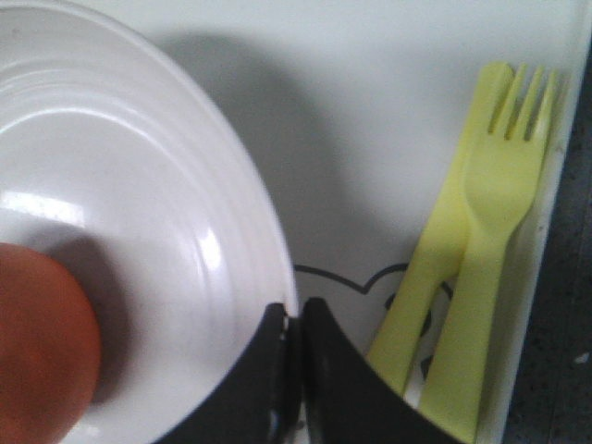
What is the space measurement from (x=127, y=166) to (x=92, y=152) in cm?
1.4

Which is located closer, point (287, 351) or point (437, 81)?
point (287, 351)

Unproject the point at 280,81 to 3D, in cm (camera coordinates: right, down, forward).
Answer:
(-0.5, -5.5, 19.4)

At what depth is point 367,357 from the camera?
0.537 feet

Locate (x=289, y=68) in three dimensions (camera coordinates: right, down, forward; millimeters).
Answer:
(-2, -60, 194)

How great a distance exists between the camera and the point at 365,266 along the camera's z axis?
174 mm

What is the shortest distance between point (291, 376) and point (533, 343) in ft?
0.342

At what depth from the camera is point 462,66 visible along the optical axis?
0.174m

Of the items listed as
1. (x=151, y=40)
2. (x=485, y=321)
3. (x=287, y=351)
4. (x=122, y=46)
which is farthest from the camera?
(x=151, y=40)

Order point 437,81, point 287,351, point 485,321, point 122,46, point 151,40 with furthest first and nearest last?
point 151,40
point 437,81
point 485,321
point 122,46
point 287,351

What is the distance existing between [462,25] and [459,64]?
15mm

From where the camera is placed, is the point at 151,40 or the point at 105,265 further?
the point at 151,40

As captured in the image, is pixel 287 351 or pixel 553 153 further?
pixel 553 153

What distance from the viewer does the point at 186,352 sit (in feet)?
0.473

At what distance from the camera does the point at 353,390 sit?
74mm

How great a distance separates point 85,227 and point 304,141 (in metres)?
0.088

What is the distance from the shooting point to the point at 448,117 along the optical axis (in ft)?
0.567

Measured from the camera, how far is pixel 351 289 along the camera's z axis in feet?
0.572

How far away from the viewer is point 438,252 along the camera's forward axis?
0.160 m

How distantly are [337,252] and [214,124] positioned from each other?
79 millimetres

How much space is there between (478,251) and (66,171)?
14.0cm

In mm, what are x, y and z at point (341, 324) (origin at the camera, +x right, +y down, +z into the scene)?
(18, 43, 173)

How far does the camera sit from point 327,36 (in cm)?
19.1
